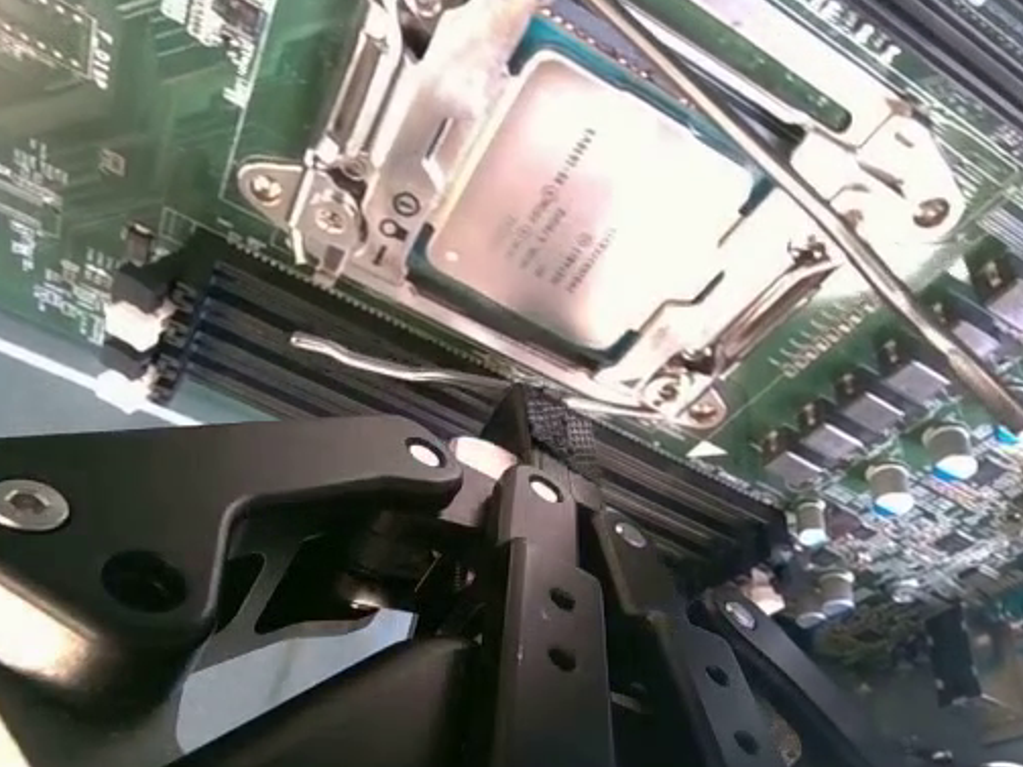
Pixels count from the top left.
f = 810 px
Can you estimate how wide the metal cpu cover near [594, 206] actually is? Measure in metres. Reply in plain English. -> A grasp on the metal cpu cover near [594, 206] requires a jaw opening of about 0.042 metres.
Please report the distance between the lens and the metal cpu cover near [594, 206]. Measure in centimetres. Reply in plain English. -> Along the camera's viewing axis, the metal cpu cover near [594, 206] is 12.4 centimetres out.
